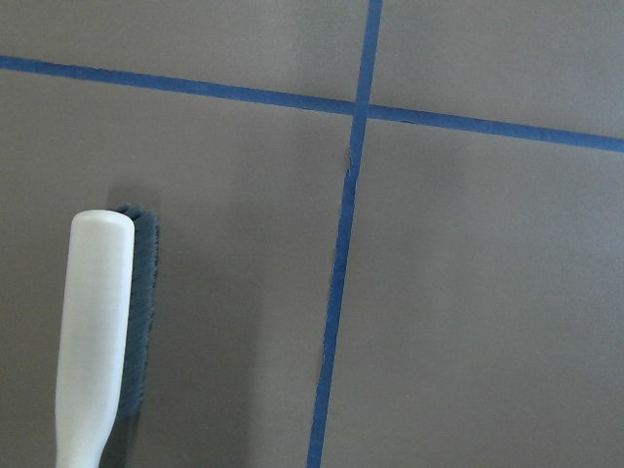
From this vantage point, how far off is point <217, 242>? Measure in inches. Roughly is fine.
13
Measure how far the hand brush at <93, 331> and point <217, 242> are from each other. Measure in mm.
101
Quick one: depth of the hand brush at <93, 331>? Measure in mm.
282
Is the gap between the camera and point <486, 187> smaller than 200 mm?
no
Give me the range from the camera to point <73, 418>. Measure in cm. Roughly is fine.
28
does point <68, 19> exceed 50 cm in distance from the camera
no
